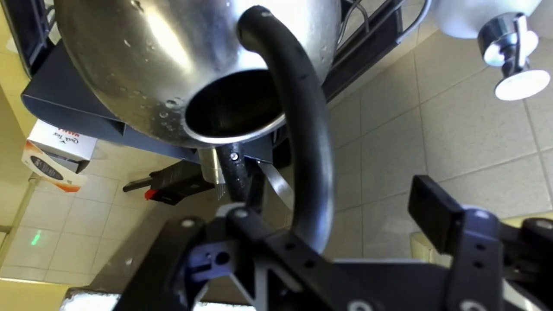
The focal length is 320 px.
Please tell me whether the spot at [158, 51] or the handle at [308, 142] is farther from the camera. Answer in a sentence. Depth comparison of the spot at [158, 51] and the handle at [308, 142]: the farther is the spot at [158, 51].
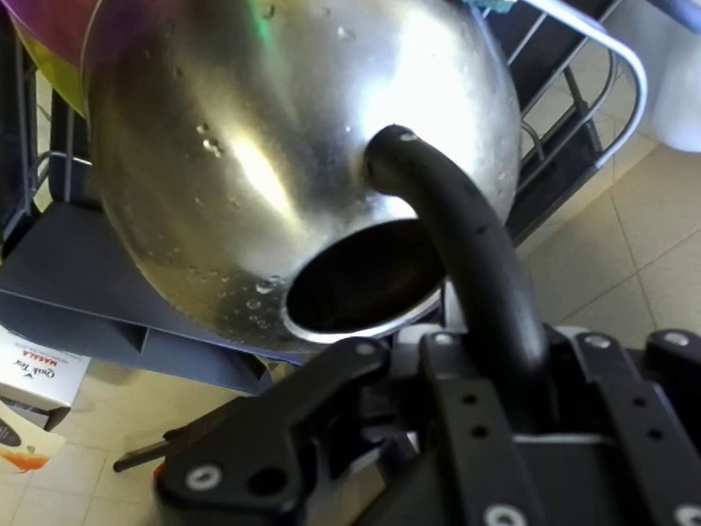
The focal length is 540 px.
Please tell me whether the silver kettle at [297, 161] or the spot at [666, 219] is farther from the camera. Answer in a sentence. Depth comparison of the silver kettle at [297, 161] and the spot at [666, 219]: the farther is the spot at [666, 219].
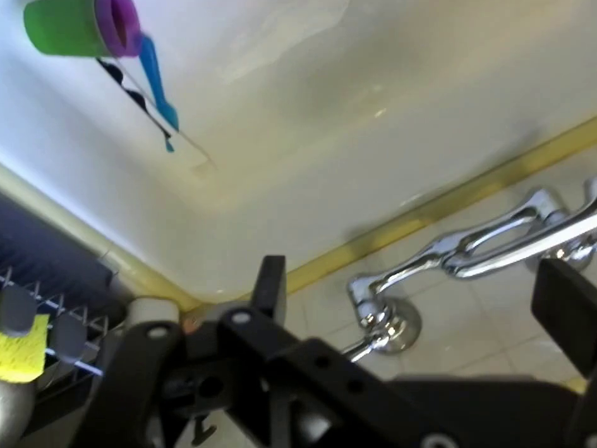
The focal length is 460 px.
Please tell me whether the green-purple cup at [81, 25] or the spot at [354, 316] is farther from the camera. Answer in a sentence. Depth comparison of the green-purple cup at [81, 25] and the spot at [354, 316]: the farther is the spot at [354, 316].
